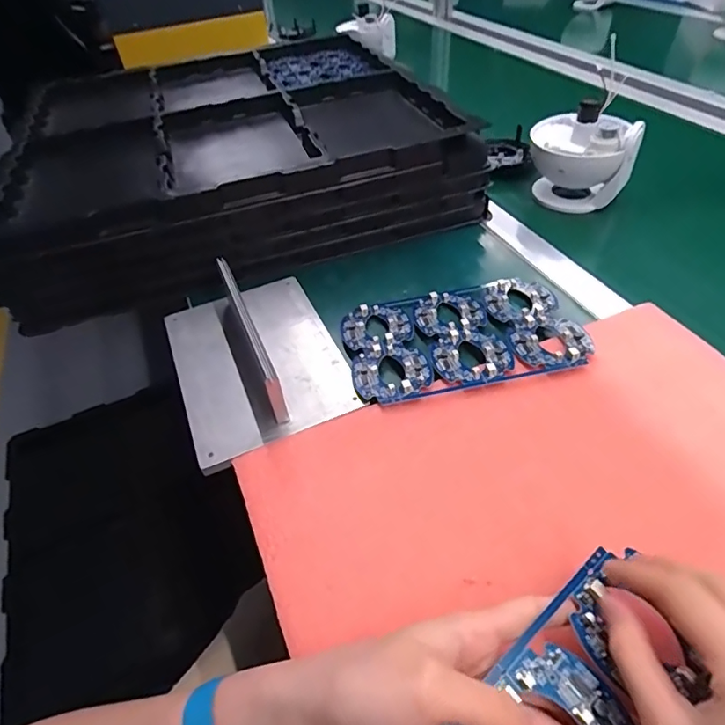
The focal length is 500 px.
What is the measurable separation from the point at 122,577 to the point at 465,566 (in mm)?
641

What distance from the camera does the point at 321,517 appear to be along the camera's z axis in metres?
0.339

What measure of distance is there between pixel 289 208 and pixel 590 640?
445 millimetres

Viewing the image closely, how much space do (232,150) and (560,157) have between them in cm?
39.0

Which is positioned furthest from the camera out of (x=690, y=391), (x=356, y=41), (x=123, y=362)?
(x=123, y=362)

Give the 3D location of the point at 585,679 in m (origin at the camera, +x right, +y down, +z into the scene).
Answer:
(0.106, 0.151, 0.237)

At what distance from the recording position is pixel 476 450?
365 millimetres

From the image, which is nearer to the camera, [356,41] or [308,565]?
[308,565]

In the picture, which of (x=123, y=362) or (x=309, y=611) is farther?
(x=123, y=362)

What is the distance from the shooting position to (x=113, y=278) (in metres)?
0.508

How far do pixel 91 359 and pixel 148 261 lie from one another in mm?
1159

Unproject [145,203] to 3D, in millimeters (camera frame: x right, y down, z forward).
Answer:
(-207, -152, 477)

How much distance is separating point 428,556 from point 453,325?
21.4 cm

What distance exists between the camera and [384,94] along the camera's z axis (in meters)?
0.692

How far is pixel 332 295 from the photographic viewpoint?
516mm

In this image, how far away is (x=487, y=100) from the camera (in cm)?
142.3

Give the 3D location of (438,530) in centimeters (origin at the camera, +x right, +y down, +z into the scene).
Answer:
(5.0, 11.0, 32.7)

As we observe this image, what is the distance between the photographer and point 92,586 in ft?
2.401

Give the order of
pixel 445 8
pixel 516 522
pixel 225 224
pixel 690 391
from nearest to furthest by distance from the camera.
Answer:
1. pixel 516 522
2. pixel 690 391
3. pixel 225 224
4. pixel 445 8

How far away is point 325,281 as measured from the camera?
52.9 centimetres

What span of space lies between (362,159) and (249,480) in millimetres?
337

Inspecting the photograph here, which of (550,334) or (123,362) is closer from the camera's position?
(550,334)

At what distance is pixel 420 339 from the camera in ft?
1.509
